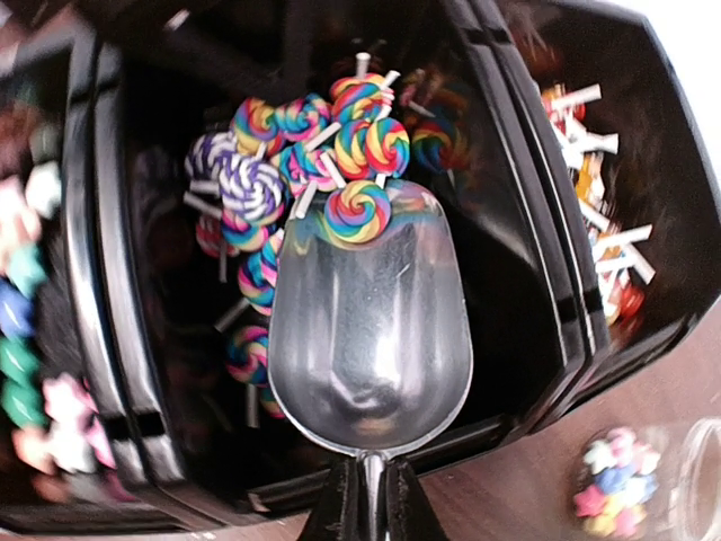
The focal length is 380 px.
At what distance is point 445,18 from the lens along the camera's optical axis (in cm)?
10.6

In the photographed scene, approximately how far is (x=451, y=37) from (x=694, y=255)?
0.543 ft

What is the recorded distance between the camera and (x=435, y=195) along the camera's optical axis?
0.15 meters

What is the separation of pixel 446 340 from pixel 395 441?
0.115 feet

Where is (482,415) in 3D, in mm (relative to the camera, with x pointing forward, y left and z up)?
(129, -43, -54)

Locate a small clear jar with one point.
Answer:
(614, 496)

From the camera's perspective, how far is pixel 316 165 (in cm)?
14.4

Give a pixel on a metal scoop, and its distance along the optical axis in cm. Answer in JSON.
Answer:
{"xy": [370, 327], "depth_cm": 11.9}

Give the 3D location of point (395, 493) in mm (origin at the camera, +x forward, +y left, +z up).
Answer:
(73, -6, -49)

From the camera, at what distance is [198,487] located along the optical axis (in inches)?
2.88

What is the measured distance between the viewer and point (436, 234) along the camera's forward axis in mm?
132

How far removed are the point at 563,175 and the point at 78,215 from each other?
0.13 metres

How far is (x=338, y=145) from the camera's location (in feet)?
0.47

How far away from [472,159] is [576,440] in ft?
0.74

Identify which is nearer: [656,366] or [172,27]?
[172,27]

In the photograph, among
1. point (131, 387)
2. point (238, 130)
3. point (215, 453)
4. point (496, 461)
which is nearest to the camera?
point (131, 387)

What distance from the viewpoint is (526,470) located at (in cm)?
20.8

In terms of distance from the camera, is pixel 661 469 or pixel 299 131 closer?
pixel 299 131

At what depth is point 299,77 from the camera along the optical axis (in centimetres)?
12.3
